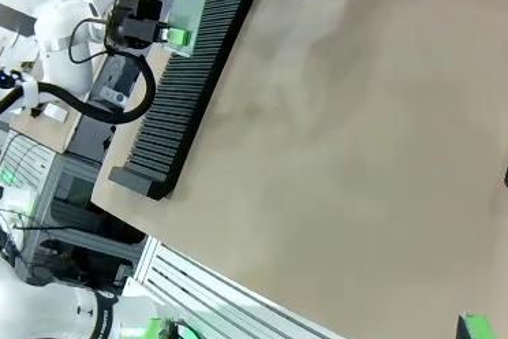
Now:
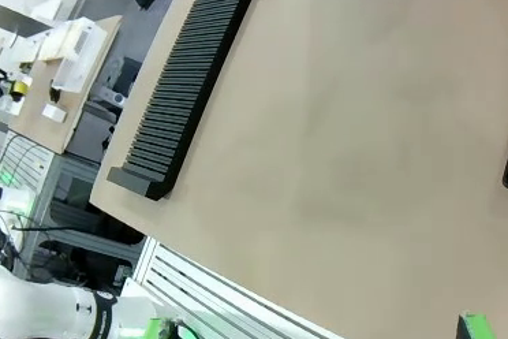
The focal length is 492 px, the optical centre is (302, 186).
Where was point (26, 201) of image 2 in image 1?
[27, 200]
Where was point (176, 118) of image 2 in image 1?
[178, 117]
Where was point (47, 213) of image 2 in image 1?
[48, 213]
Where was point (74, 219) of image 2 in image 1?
[75, 218]
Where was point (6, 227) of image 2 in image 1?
[7, 226]
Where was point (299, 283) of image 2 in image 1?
[301, 283]
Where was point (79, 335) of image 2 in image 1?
[80, 335]
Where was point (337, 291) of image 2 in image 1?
[339, 291]
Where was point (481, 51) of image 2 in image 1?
[483, 52]
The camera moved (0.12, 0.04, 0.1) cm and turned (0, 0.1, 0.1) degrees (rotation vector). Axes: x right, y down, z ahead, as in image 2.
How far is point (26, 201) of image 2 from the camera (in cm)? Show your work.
Same point in image 1: (27, 200)
Lens distortion: too large to triangulate
Depth by eye: about 179.8 cm
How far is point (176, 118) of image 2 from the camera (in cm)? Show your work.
Same point in image 1: (178, 117)
Lens distortion: small
Corrected for the turn = (178, 117) rotated by (0, -0.1, -0.1) degrees = (177, 117)
Shift in x = 177 - 176 = 1 px, too small to triangulate
Depth by eye: about 88.9 cm
